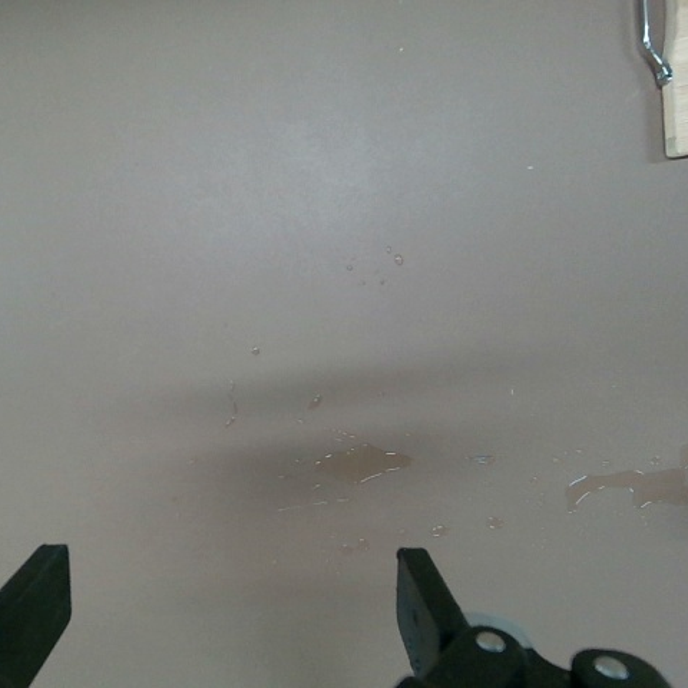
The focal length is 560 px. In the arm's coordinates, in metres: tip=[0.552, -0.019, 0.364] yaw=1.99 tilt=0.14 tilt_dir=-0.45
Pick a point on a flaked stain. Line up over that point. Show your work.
Flaked stain: pixel (363, 462)
Spot straight below the gripper: (303, 345)
Gap right in the image: about 0.057 m
Gap up in the image: about -0.114 m
Image right, in the arm's axes = (cos(yaw), sin(yaw)) = (cos(1.99), sin(1.99)) = (-0.407, 0.913)
Image up, in the arm's axes = (-sin(yaw), cos(yaw)) = (-0.913, -0.407)
Move = gap right * image right + gap up * image up = 0.057 * (-0.407, 0.913) + (-0.114) * (-0.913, -0.407) = (0.081, 0.098) m
Target = tip + move = (0.552, -0.019) + (0.081, 0.098) = (0.633, 0.079) m
Distance to move = sqrt(0.081^2 + 0.098^2) = 0.127 m
Lined up before moving (within 0.02 m)? 0.127 >= 0.02, so no
